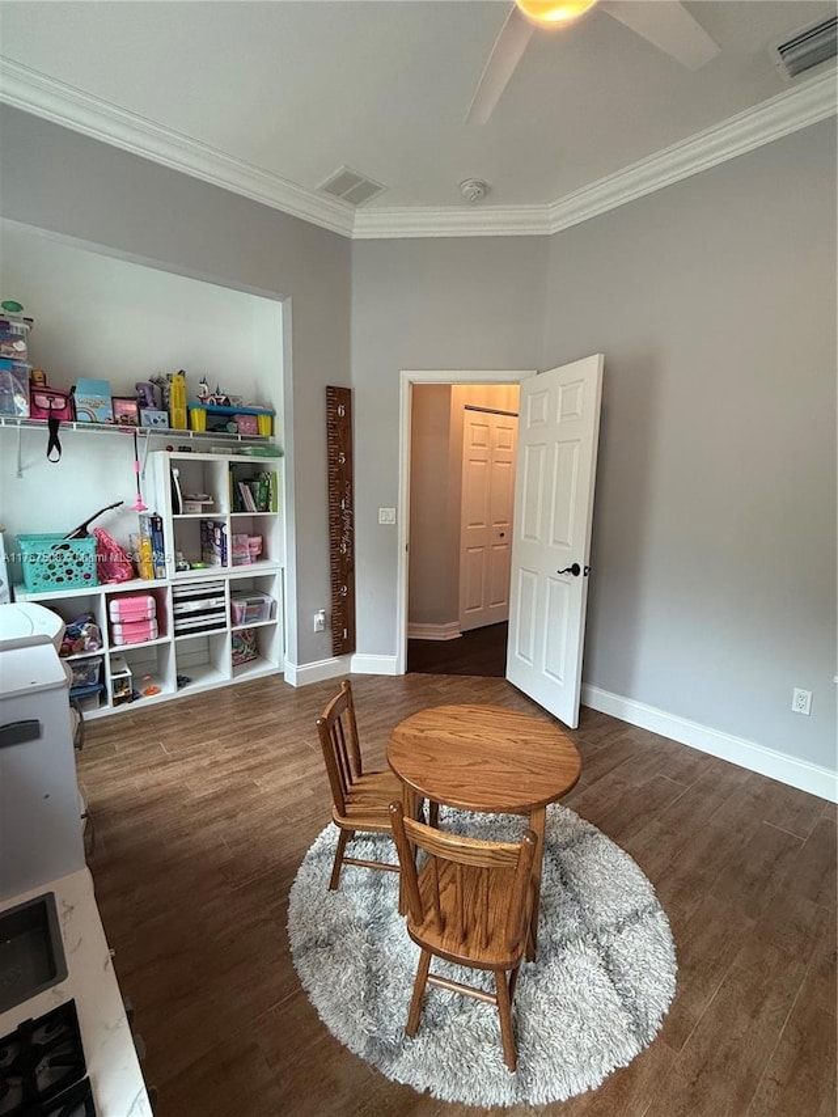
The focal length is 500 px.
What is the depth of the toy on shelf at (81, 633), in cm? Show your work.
Opposite edges: (82, 615), (82, 655)
Actual span ~ 22.4 cm
Apparent span = 655 - 615 = 40 px
Depth = focal length * actual span / apparent span = 500 * 22.4 / 40 = 280.0 cm
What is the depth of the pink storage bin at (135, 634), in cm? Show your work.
Opposite edges: (111, 636), (158, 630)
Actual span ~ 27.9 cm
Apparent span = sqrt((158 - 111)**2 + (636 - 630)**2) = 47 px
Depth = focal length * actual span / apparent span = 500 * 27.9 / 47 = 296.8 cm
